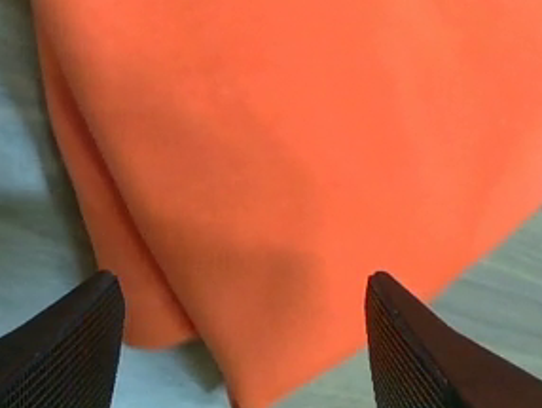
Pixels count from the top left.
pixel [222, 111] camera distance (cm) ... 16.2
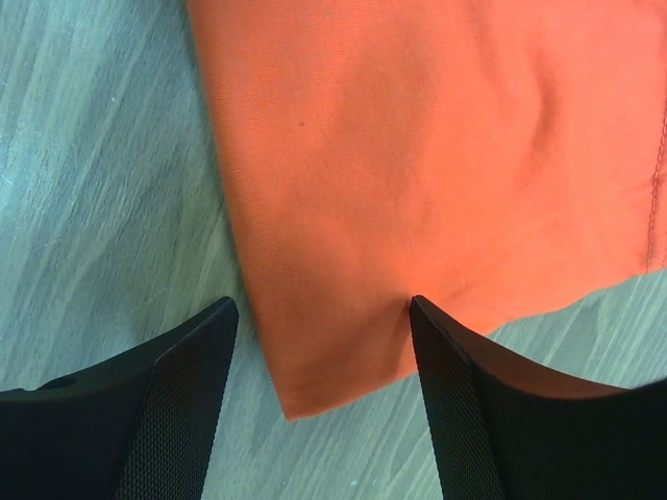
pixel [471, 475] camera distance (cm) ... 8.3
